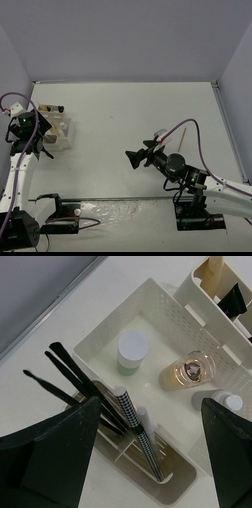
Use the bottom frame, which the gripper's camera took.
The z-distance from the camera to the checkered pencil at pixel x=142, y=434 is 6.9 inches.
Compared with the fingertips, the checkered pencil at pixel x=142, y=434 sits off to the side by 0.3 inches to the left.
